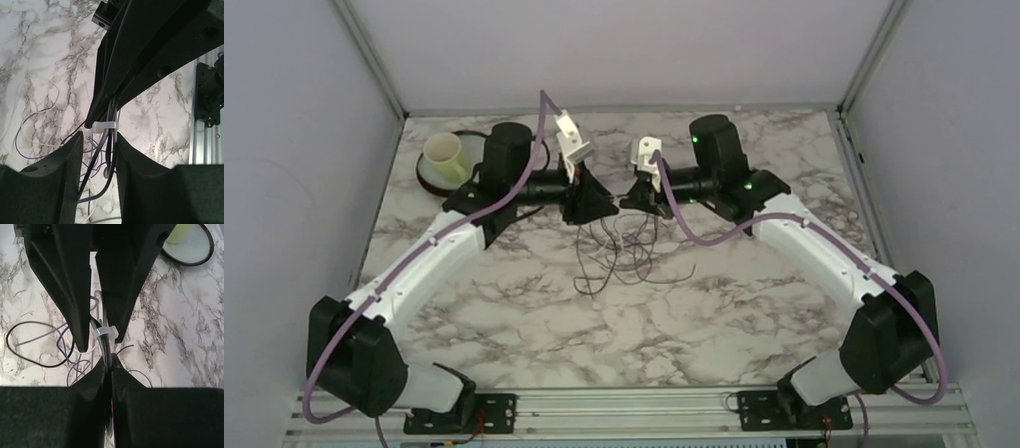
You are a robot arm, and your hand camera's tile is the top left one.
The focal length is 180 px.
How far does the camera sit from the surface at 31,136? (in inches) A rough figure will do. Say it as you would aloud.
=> Fifteen inches
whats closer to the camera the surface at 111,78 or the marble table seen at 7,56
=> The surface at 111,78
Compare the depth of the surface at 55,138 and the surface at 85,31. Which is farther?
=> The surface at 85,31
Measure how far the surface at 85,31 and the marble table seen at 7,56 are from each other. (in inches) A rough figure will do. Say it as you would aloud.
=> Nine inches
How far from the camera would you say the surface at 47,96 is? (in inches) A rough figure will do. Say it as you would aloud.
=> Sixteen inches
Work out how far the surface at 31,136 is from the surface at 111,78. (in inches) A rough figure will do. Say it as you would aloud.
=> Twelve inches
